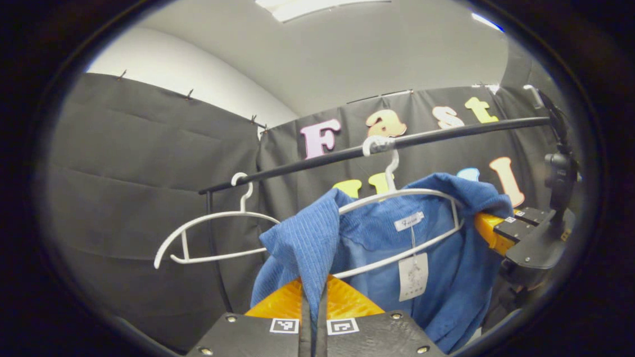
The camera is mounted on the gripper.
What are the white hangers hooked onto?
A black rail
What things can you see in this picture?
There are two white hangers, a blue garment with a tag, a black rail, colourful letters on a dark curtain, and robot grippers.
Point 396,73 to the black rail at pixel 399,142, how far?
Approximately 235.7 cm
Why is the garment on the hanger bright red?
The garment on the hanger is actually blue, not red.
